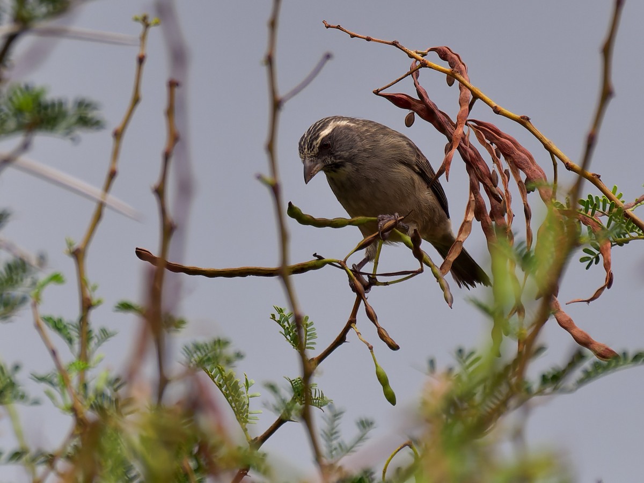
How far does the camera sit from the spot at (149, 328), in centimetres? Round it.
48 cm
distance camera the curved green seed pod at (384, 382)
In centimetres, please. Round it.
60 cm
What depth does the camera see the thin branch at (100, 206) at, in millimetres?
556 mm
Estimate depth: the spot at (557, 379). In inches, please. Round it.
20 in
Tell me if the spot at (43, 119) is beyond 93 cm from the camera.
no
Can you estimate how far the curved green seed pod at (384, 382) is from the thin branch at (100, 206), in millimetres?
171 mm
